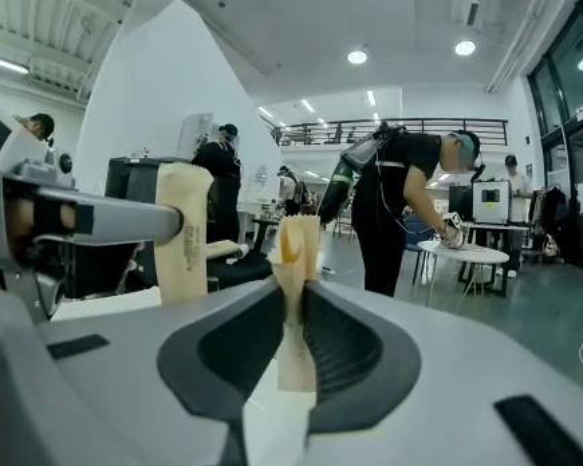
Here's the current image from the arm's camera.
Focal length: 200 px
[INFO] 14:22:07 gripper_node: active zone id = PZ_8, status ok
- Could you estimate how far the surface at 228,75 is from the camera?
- 288 cm
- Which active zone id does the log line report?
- The log line reports the active zone id as PZ_8.
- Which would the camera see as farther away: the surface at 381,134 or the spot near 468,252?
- the surface at 381,134
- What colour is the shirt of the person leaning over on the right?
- Black
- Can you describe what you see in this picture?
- A gripper holds a tan paper packet in a large bright room, where several people in dark clothes are standing or working near tables, with a railed upper level behind them.
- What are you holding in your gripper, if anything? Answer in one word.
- Packet
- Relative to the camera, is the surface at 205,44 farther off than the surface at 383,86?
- no
